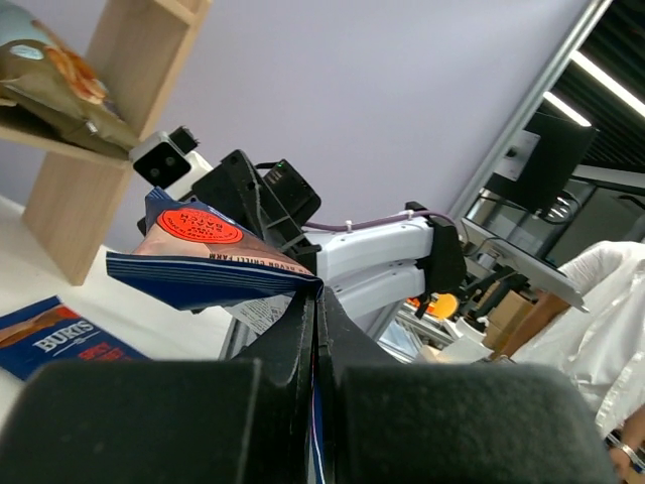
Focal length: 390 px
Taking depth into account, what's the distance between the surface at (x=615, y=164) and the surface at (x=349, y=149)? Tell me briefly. 4.130 m or so.
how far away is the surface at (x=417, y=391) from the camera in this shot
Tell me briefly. Roughly 0.033 m from the viewpoint.
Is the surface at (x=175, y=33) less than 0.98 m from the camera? Yes.
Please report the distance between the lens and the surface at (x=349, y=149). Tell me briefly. Maybe 0.801 m.
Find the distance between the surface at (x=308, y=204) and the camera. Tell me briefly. The surface at (x=308, y=204) sits about 0.465 m away.
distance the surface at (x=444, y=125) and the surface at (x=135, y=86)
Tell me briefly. It's about 0.574 m.
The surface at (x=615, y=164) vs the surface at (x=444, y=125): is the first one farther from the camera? Yes.
